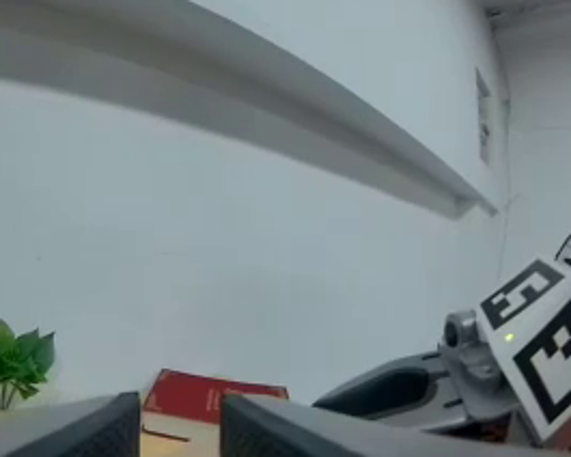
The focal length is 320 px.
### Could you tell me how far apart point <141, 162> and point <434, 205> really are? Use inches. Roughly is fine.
roughly 64 inches

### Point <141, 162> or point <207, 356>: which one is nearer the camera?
point <141, 162>

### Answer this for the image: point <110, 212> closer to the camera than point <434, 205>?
yep

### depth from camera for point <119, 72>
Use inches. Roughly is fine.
roughly 21 inches

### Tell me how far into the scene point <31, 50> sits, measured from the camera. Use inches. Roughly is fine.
roughly 16 inches

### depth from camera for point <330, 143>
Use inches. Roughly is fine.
roughly 41 inches

